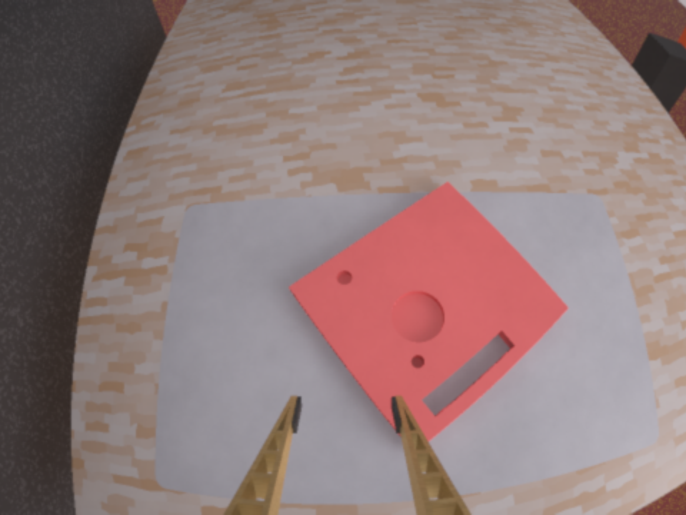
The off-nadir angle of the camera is 26 degrees.
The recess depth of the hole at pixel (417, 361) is 1.0 cm.
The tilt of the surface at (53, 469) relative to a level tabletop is 90 degrees.
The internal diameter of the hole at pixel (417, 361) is 1.1 cm.
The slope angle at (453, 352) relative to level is 0 degrees.
